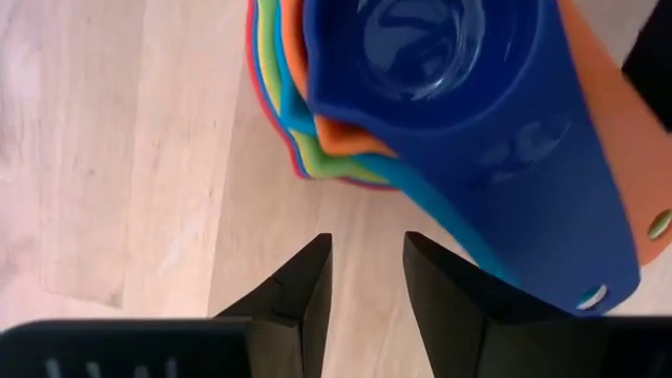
In gripper coordinates, the offset from the fingertips to the top blue measuring cup @ (446, 72) is 0.6 inches right, 2.1 inches up and 0.5 inches back.
